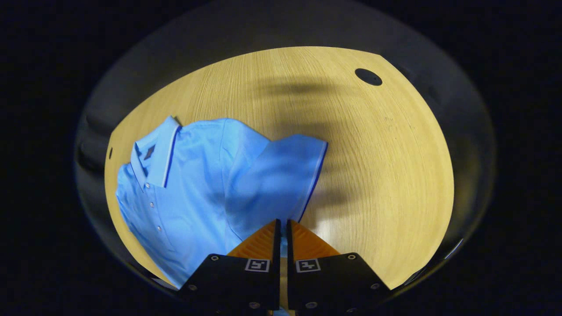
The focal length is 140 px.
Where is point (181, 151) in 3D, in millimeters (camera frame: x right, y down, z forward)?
(-134, -16, 153)

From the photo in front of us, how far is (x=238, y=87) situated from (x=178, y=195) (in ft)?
0.623

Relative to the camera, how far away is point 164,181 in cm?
14.8

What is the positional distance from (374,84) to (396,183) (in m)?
0.170

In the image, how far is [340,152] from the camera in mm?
143

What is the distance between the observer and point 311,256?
7.4 centimetres

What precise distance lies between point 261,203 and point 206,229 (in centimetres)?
8.0

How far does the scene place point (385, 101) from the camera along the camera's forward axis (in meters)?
0.149

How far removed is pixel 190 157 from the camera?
0.494 ft

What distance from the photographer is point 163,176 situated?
0.150 m

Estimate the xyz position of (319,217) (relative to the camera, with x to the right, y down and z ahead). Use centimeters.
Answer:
(3.9, 6.6, 13.2)

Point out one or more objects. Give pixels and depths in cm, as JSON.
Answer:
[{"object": "blue shirt", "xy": [188, 192], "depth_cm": 14.0}, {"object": "sleeve", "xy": [281, 175], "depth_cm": 14.2}]

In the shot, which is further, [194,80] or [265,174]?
[194,80]

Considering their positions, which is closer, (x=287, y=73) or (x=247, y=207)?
(x=247, y=207)

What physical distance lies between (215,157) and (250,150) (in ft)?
0.142

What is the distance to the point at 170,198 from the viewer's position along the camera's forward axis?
0.143 m

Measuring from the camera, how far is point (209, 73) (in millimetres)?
193

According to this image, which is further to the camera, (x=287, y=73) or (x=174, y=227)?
(x=287, y=73)
